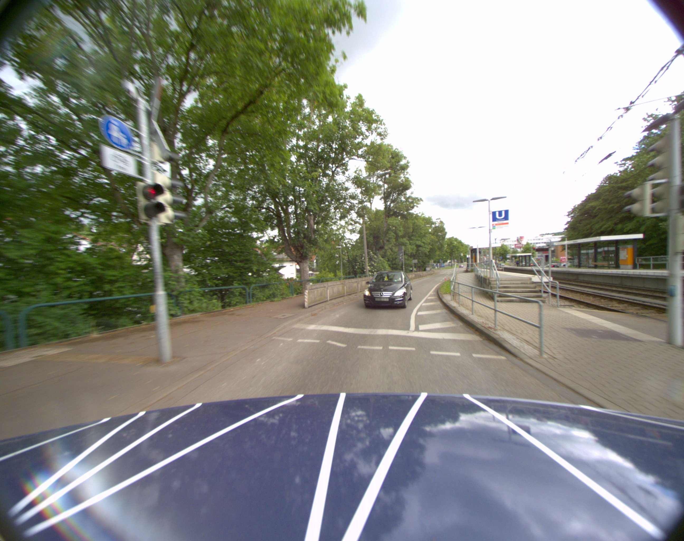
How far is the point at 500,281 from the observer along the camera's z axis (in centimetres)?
1143

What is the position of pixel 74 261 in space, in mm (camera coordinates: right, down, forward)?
(-7163, -313, 6395)

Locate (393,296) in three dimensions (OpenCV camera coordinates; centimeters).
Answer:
(217, 102, 1038)

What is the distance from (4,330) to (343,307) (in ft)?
30.7

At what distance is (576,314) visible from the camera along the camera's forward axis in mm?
7506

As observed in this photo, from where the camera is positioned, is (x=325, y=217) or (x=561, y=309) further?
(x=325, y=217)

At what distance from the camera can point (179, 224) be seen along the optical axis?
13.8ft

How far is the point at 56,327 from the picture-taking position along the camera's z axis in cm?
548

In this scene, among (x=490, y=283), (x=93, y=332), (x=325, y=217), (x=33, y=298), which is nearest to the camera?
(x=33, y=298)

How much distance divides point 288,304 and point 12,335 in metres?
7.66

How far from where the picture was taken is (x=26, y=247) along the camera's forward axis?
5147 mm

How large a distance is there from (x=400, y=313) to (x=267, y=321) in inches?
190

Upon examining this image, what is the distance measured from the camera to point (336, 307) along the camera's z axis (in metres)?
10.9

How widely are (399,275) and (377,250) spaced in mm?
16542

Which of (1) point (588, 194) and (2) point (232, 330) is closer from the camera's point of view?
(2) point (232, 330)

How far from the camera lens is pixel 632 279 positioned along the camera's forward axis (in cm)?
1690

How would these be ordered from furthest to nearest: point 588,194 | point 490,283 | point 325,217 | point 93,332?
point 588,194, point 325,217, point 490,283, point 93,332

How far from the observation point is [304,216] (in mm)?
14351

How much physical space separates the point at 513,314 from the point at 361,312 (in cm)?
511

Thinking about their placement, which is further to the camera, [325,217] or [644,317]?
[325,217]

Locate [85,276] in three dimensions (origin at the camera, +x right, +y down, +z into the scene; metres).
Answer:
(-7.11, 0.10, 6.63)

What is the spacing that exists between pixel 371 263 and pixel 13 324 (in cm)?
2517

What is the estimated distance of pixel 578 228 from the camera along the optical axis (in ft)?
149
